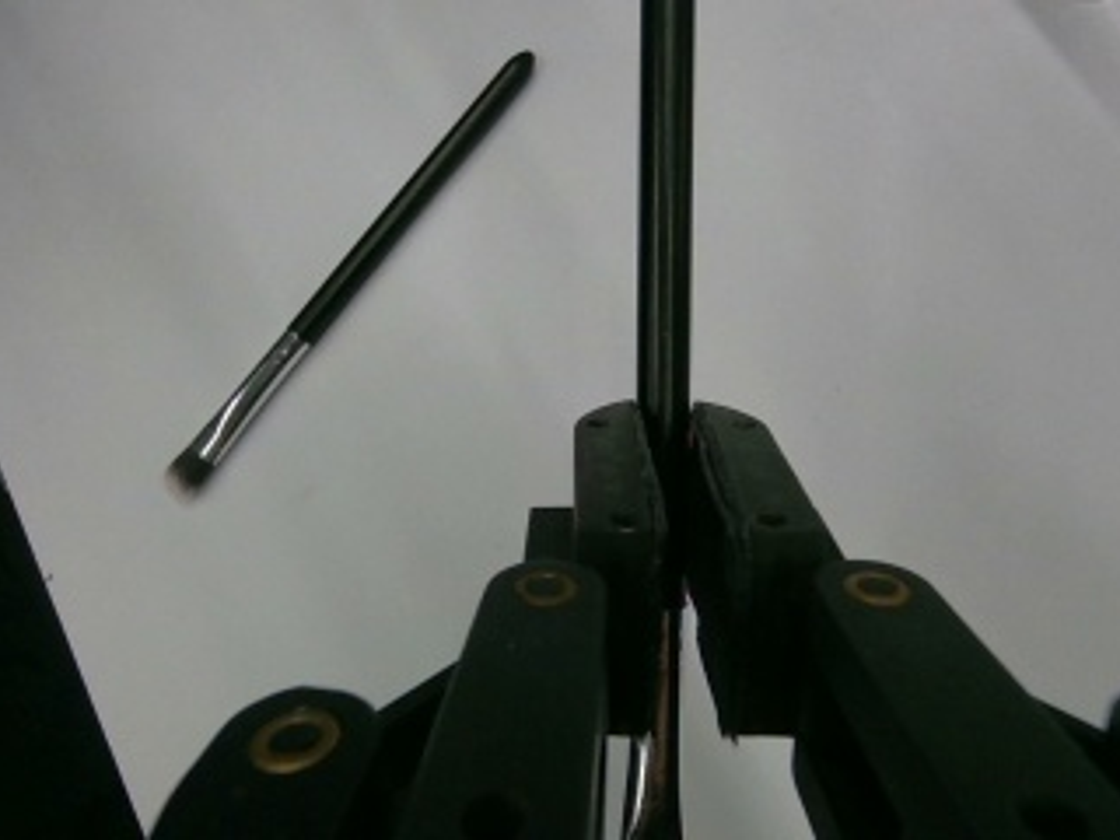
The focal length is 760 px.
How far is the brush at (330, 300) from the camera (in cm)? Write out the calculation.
True size ≈ 14.8 cm
Endpoints: (181, 482), (531, 58)
Apparent size = √((531 − 181)² + (482 − 58)²) = 550 px
Distance = focal length × true size ÷ apparent size = 760 × 14.8 ÷ 550 = 20.5 cm
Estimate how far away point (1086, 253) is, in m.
0.19
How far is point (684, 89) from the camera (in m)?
0.08
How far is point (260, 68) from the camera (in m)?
0.22
